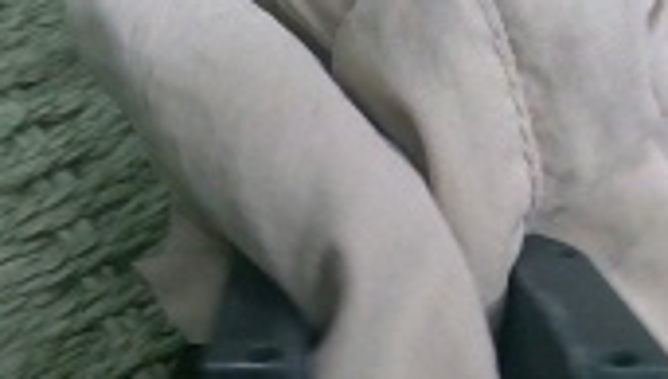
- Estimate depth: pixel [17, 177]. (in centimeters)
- Approximately 14.2 centimeters.
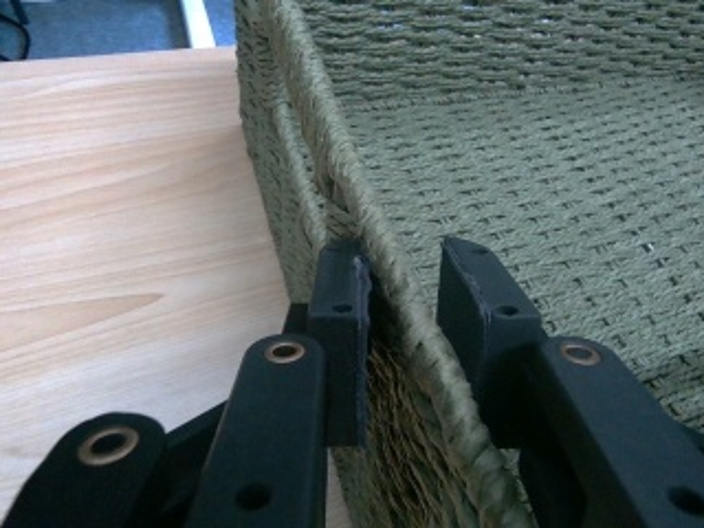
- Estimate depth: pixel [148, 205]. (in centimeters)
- Approximately 23.8 centimeters.
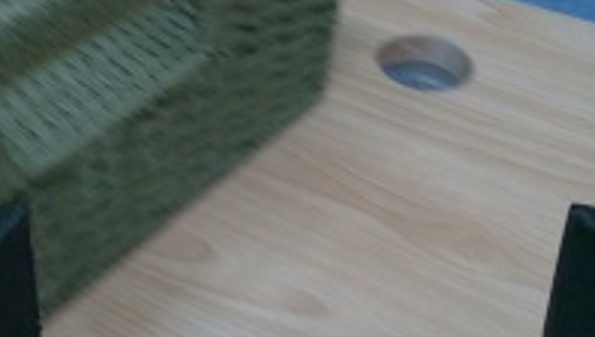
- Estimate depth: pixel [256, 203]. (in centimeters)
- Approximately 27.0 centimeters.
